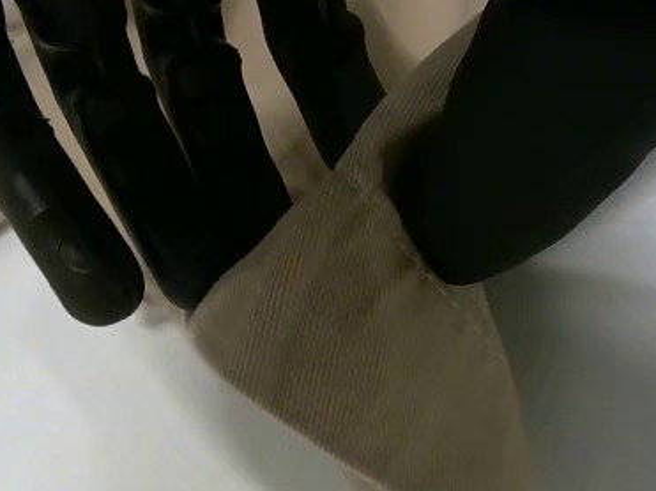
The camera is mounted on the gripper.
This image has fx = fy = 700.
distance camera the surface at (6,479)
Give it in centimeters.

23.0

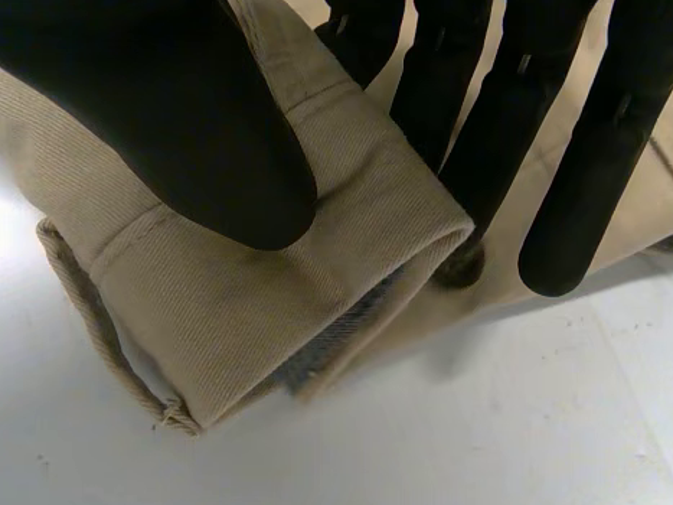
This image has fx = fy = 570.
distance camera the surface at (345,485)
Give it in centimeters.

13.5

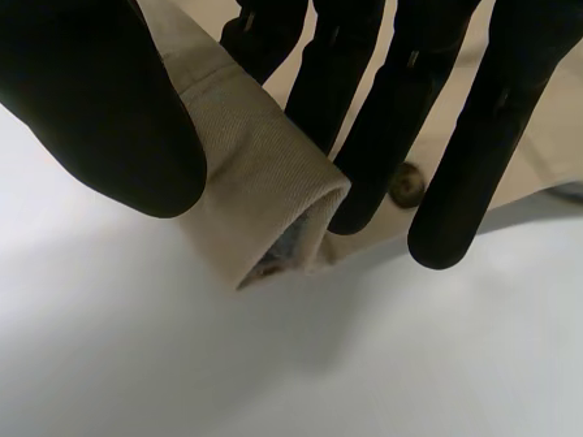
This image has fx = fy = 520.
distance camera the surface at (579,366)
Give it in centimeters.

24.7

